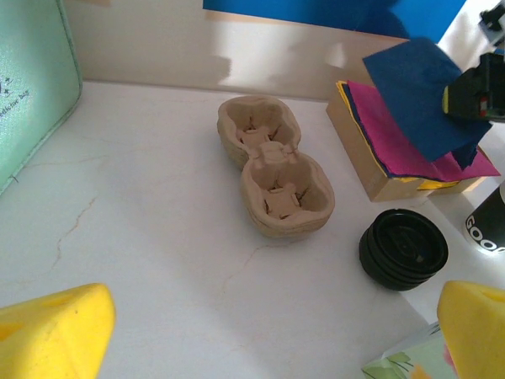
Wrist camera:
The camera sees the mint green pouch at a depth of 38.1 centimeters.
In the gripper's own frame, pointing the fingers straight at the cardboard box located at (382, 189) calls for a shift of 15.5 centimeters to the right and 14.7 centimeters down.
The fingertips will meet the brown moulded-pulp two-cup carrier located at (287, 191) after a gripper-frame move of 1.9 centimeters to the right, 13.5 centimeters down and 31.6 centimeters forward.
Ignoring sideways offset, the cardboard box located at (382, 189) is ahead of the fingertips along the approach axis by 34.6 centimeters.
